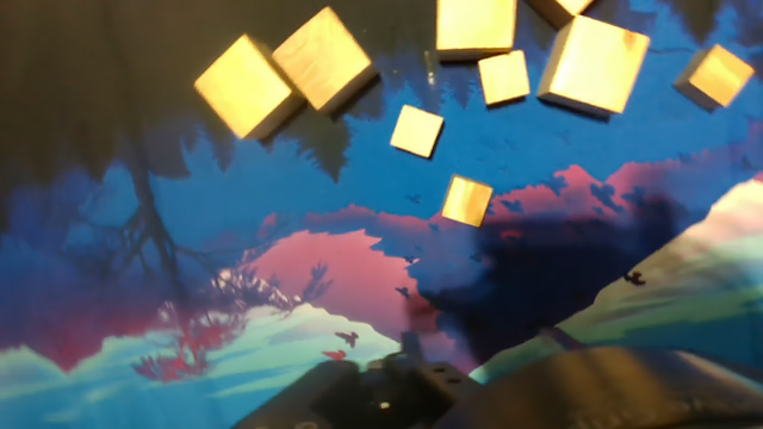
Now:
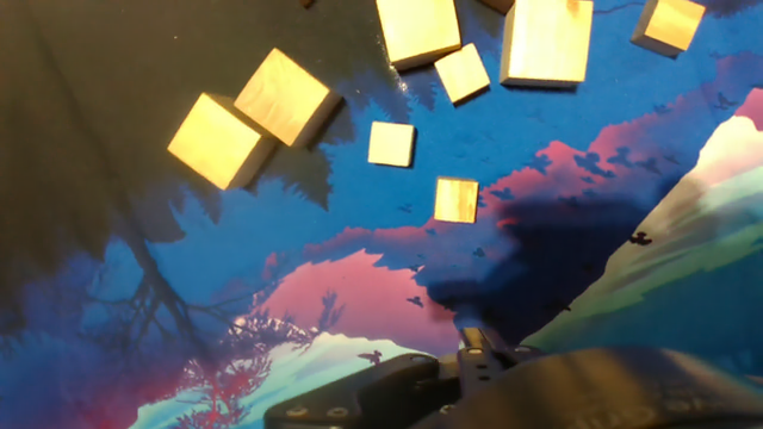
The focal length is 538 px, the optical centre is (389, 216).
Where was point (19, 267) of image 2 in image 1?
[13, 170]
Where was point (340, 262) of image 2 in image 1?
[337, 237]
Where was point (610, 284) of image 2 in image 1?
[597, 315]
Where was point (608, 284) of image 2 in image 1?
[595, 315]
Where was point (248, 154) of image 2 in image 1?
[274, 107]
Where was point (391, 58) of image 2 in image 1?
[438, 46]
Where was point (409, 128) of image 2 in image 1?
[439, 119]
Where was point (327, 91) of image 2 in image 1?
[368, 63]
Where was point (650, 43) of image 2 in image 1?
[691, 91]
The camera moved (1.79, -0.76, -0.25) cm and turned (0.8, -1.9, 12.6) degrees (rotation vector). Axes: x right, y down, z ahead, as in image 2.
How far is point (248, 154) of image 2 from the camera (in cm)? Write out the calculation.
Match in image 1: (274, 107)
Lens distortion: small
With the camera's turn undone = (274, 107) rotated by (-0.8, 1.9, -12.6) degrees = (273, 141)
Disparity in x = 273 - 248 = 25 px
Pixels from centre = 273 - 389 = -116 px
Depth = (focal length × move right - pixels from centre × move ahead) / disparity = (538 × 1.79 - (-116) × (-0.25)) / 25 = (963.02 - 29) / 25 = 934.02 / 25 = 37.4 cm
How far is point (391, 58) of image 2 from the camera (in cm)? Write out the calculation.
Match in image 1: (438, 46)
Lens distortion: small
With the camera's turn undone = (438, 46) rotated by (-0.8, 1.9, -12.6) degrees = (418, 45)
Disparity in x = 418 - 391 = 27 px
Pixels from centre = 418 - 389 = 29 px
Depth = (focal length × move right - pixels from centre × move ahead) / disparity = (538 × 1.79 - 29 × (-0.25)) / 27 = (963.02 - (-7.25)) / 27 = 970.27 / 27 = 35.9 cm
